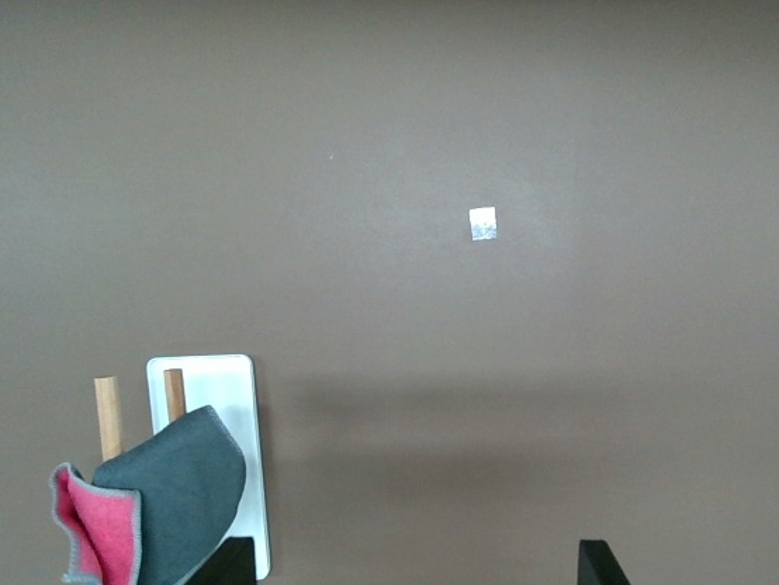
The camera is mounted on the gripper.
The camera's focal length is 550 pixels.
If you covered the half of the photo that doesn't show the small soft cloth at (158, 509), which half would stay visible, left or right?
Options: left | right
left
To slip past the small soft cloth at (158, 509) without contact, should the gripper travel along the left or right part of the frame?
Options: left | right
right
